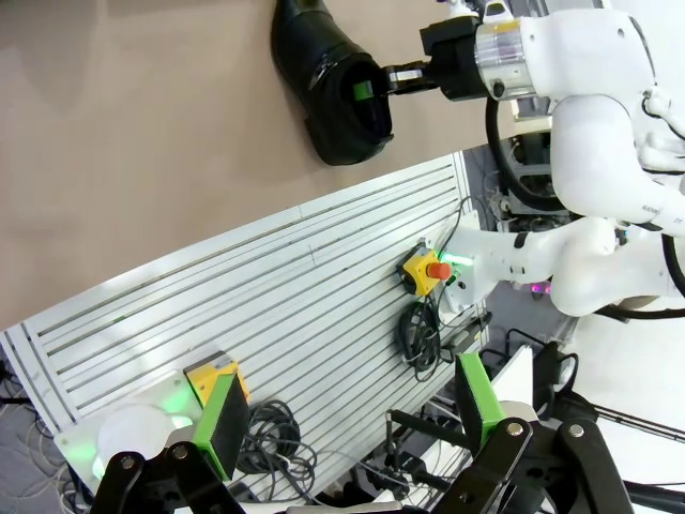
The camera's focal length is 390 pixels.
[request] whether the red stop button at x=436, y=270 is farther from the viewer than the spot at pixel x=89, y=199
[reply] yes
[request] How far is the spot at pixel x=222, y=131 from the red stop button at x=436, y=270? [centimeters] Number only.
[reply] 52.6
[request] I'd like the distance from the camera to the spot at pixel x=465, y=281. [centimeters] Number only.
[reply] 89.4
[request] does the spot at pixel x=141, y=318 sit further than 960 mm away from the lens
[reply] no
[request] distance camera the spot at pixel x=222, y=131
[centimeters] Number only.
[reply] 42.5
